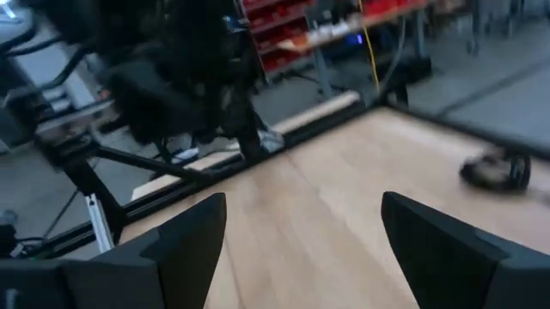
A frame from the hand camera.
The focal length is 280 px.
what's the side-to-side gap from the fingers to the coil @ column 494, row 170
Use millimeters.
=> right 312 mm
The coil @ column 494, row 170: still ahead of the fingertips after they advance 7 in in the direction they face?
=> yes
